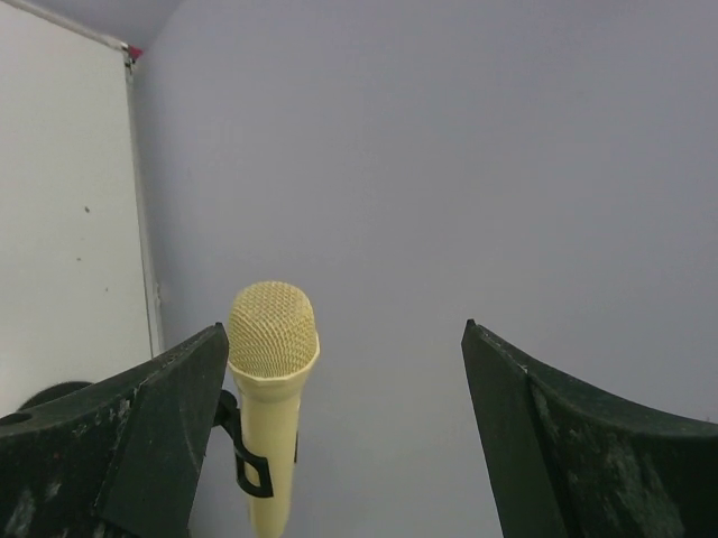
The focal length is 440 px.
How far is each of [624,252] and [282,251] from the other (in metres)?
0.32

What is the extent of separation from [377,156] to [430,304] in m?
0.15

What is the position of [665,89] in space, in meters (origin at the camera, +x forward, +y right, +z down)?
(0.275, 0.192, -0.115)

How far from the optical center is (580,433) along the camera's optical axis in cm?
6.8

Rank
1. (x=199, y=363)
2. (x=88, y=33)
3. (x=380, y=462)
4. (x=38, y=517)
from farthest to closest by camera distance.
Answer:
(x=88, y=33) > (x=380, y=462) > (x=199, y=363) > (x=38, y=517)

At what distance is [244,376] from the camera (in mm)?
212

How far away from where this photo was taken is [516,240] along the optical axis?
332mm

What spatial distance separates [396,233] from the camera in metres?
0.40

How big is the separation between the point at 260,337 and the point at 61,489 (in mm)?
139

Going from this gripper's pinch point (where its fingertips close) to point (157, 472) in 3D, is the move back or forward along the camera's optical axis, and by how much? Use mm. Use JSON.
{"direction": "back", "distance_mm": 52}

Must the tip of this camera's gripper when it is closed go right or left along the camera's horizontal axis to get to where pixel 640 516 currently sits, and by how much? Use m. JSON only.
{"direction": "right", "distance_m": 0.043}

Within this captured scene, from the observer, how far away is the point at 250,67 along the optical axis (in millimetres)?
526

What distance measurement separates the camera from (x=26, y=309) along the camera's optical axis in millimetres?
471

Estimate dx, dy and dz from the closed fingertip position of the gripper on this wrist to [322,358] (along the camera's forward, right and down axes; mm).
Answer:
(294, -34, 68)

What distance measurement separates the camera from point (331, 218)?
442 mm

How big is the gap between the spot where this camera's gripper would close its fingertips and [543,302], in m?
0.22

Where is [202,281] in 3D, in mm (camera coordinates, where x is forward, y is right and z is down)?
(567, -206, 14)

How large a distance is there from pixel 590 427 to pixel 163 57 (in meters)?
0.76

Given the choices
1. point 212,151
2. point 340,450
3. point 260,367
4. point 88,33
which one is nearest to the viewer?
point 260,367

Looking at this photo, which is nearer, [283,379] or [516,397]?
[516,397]

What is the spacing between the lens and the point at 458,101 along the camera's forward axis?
36.3 centimetres

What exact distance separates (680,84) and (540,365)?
0.27 m

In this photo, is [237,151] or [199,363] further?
[237,151]

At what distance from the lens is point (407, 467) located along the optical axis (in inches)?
14.99

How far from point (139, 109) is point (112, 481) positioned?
0.72 meters

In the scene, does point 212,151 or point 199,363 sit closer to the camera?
point 199,363

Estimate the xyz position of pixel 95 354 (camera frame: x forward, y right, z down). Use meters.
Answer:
(0.510, -0.311, 0.097)
